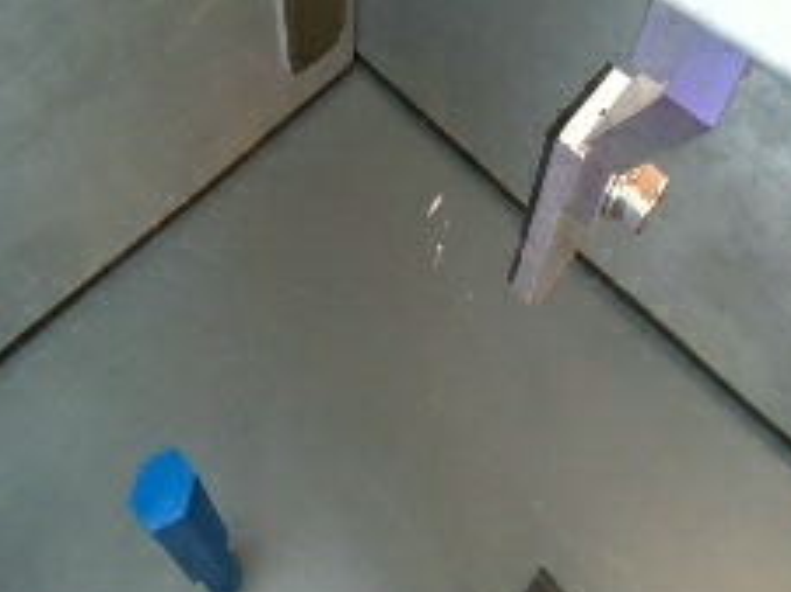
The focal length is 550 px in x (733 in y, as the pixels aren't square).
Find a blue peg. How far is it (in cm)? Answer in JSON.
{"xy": [169, 499], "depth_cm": 18.6}
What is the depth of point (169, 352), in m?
0.33
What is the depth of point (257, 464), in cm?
29.4
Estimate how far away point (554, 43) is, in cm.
35.7
